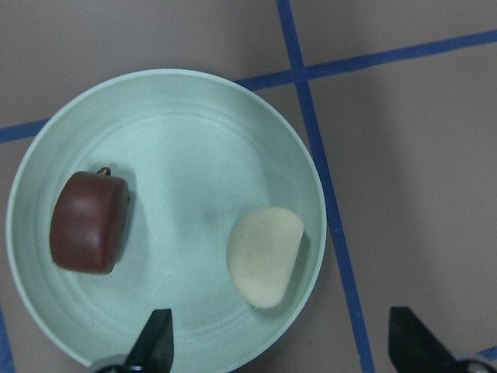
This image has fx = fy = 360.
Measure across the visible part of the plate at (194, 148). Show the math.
True size ≈ 19.7 cm
Opposite edges: (8, 208), (325, 231)
Size in pixels = sqrt((325 - 8)^2 + (231 - 208)^2) = 318 px
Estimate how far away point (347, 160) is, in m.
0.27
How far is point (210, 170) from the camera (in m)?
0.25
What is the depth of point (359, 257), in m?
0.27
